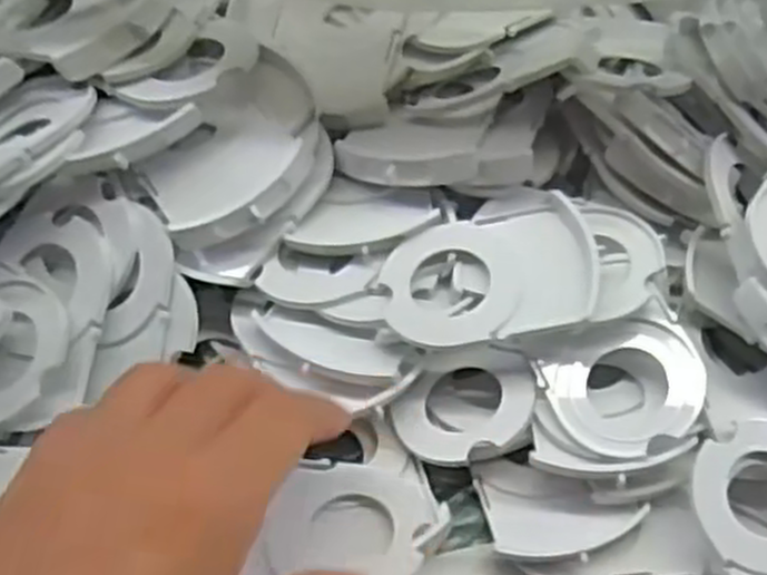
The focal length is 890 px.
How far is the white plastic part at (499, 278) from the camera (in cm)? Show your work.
Opposite edges: (378, 287), (594, 240)
Physical size ≈ 8.1 cm
Size in pixels = √((594 - 378)² + (287 - 240)²) = 221 px
Distance from the camera = focal length · physical size / size in pixels = 890 · 8.1 / 221 = 32.6 cm
